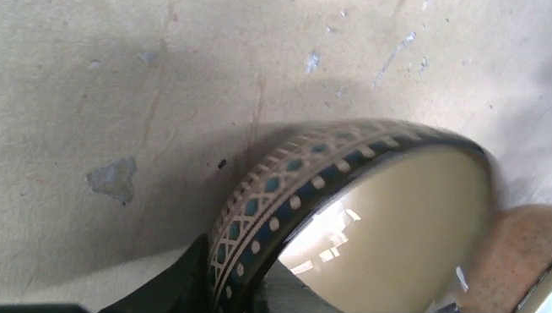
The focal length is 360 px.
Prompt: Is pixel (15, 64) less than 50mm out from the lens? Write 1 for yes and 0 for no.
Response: 0

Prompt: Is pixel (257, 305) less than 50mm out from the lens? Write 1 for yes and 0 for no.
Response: 0

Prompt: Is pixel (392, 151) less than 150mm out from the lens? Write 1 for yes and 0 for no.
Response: 1

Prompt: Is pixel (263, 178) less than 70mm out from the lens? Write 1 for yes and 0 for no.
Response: 0

